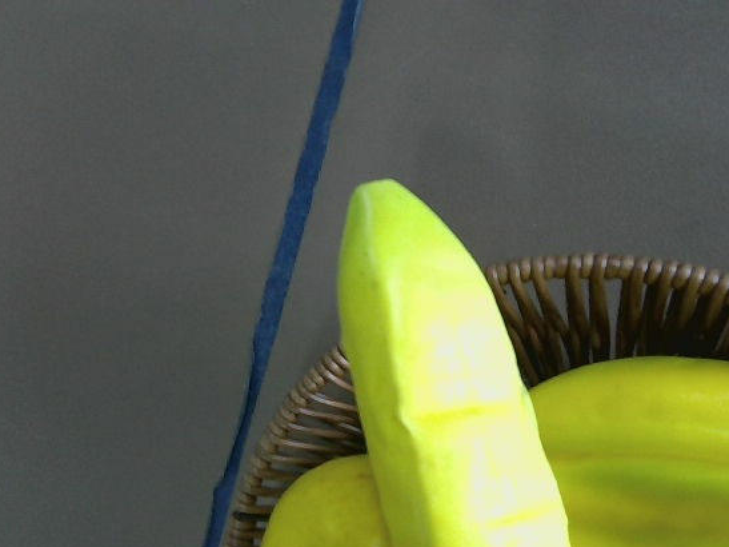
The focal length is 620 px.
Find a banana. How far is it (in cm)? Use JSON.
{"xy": [467, 490], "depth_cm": 12.6}
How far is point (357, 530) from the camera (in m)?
0.160
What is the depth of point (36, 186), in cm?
28.6
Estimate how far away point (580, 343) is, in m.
0.187
